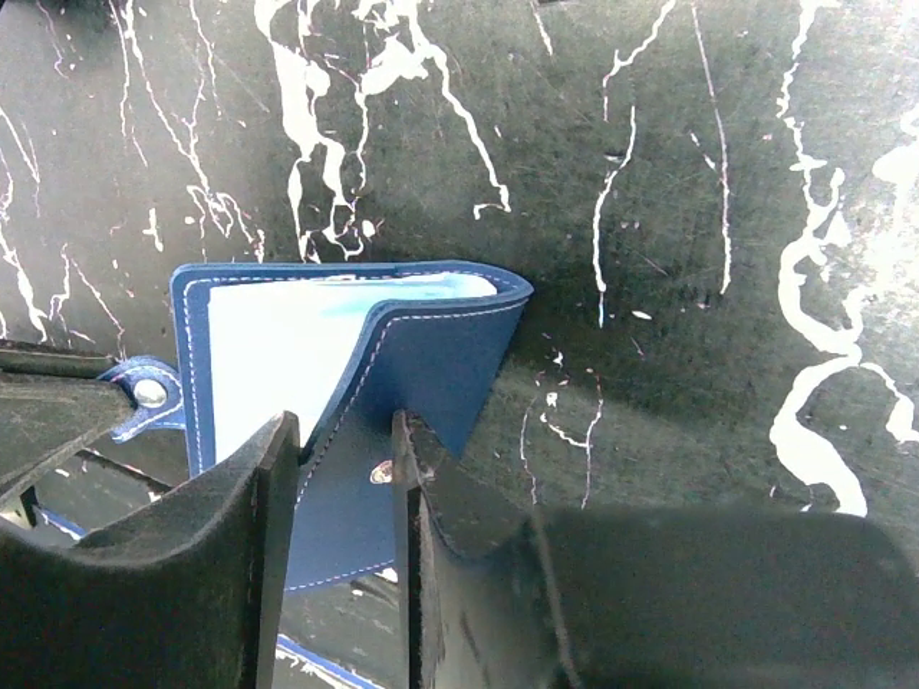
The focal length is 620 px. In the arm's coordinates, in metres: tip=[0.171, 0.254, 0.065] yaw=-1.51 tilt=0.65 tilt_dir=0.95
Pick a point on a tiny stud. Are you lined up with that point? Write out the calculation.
Tiny stud: pixel (381, 468)
Spot straight below the gripper: (343, 424)
Gap right in the image ≈ 0.006 m
Gap up in the image ≈ -0.016 m
Image right, in the arm's axes = (cos(yaw), sin(yaw)) = (cos(-1.51), sin(-1.51)) = (0.061, -0.998)
Image up, in the arm's axes = (-sin(yaw), cos(yaw)) = (0.998, 0.061)
Move = gap right × image right + gap up × image up = 0.006 × (0.061, -0.998) + (-0.016) × (0.998, 0.061) = (-0.016, -0.007) m
New position = tip + move = (0.171, 0.254) + (-0.016, -0.007) = (0.155, 0.247) m
Length of the move = √((-0.016)² + (-0.007)²) = 0.017 m
Lined up (within 0.02 m)? 0.017 < 0.02, so yes
